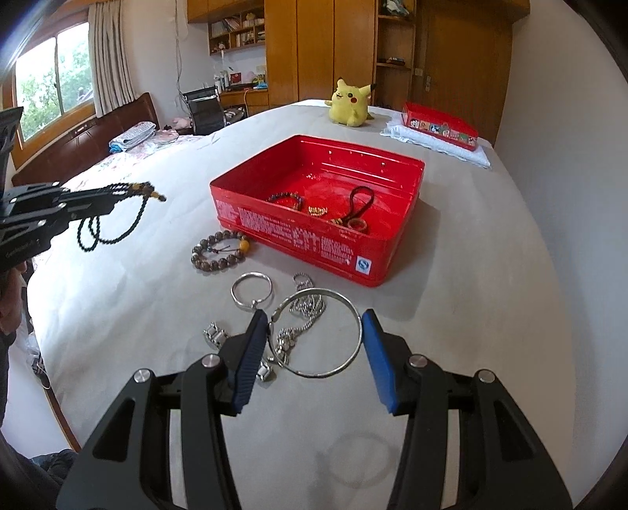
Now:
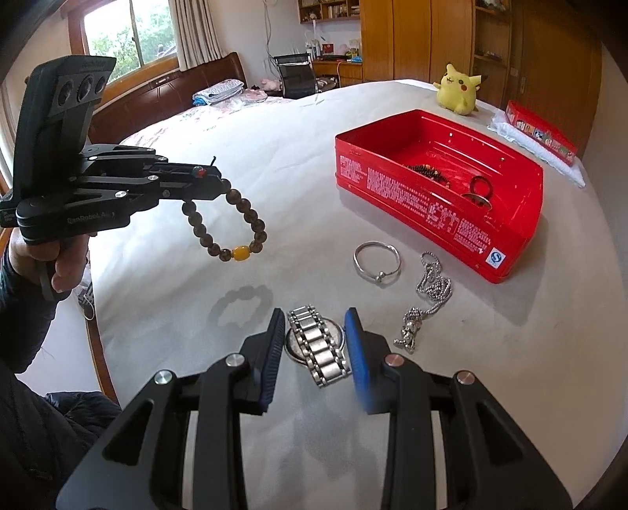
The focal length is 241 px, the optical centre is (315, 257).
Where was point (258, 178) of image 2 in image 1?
[156, 232]
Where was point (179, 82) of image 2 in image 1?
[96, 129]
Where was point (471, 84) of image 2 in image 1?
[361, 95]
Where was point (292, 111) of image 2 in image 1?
[191, 154]
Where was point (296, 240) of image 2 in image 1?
[186, 284]
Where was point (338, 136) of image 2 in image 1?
[211, 183]
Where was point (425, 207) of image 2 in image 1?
[289, 233]
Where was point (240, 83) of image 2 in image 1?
[152, 125]
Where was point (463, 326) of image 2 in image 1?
[339, 334]
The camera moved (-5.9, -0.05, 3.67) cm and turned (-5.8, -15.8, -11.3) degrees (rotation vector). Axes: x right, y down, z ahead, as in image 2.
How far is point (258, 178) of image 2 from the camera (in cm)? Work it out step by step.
Match in image 1: (156, 232)
Lens distortion: too large to triangulate
Depth by eye ≈ 33.7 cm
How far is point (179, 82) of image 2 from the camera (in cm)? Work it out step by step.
Match in image 1: (96, 129)
Lens distortion: too large to triangulate
Depth by eye ≈ 166.3 cm
